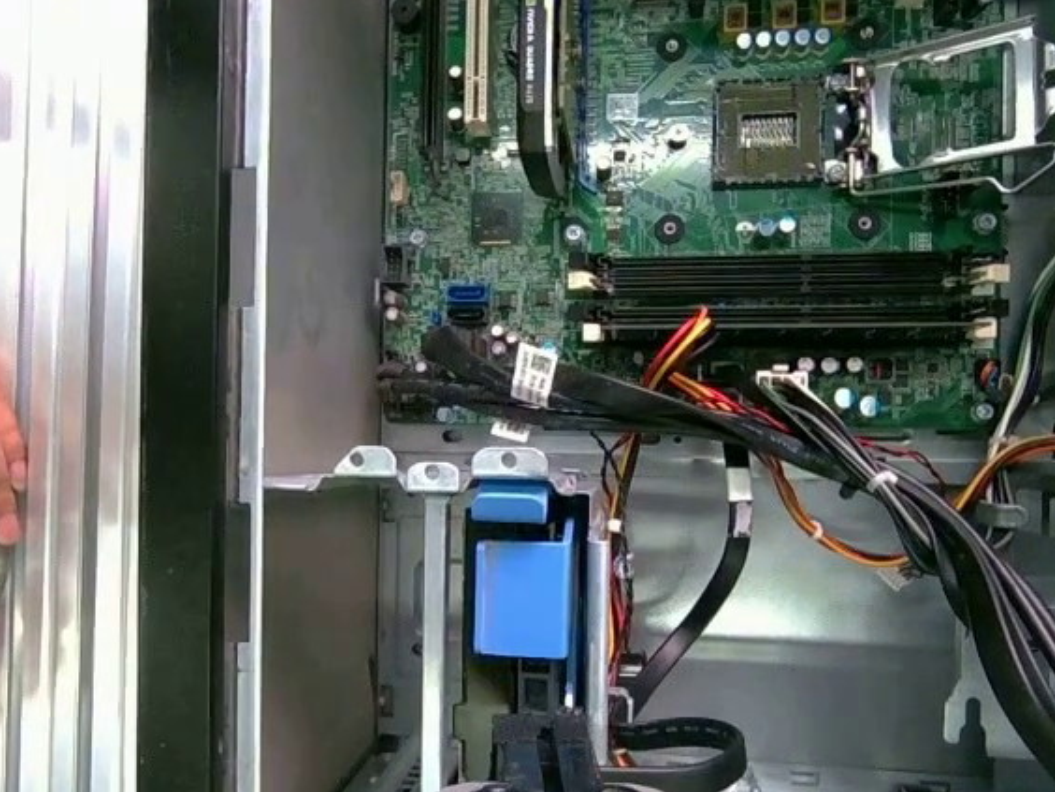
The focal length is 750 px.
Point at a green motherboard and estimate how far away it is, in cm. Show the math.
Pixel: (663, 205)
Edge pixels: (387, 207), (1000, 216)
Span in pixels = √((1000 - 387)² + (216 - 207)²) = 613 px
True span ≈ 24.0 cm
Distance = focal length × true span / span in pixels = 750 × 24.0 / 613 = 29.4 cm
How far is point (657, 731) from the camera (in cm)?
20.8
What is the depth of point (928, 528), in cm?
22.2
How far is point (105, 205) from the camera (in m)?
0.362
